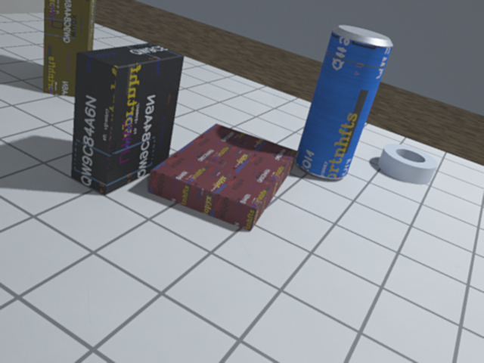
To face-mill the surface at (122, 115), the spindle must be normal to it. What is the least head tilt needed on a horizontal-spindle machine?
roughly 0°

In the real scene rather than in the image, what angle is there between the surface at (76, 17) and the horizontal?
roughly 90°

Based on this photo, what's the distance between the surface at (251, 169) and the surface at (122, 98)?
roughly 121 millimeters

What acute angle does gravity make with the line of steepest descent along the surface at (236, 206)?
roughly 1°

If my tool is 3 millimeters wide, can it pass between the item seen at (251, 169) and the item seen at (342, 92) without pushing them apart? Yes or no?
yes

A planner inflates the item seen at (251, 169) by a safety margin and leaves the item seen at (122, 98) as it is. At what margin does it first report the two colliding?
roughly 10 millimeters

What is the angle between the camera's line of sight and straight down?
roughly 63°

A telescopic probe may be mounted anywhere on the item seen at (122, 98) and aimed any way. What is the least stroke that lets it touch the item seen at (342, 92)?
roughly 127 millimeters

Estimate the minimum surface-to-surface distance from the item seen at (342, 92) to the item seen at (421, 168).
roughly 51 millimeters

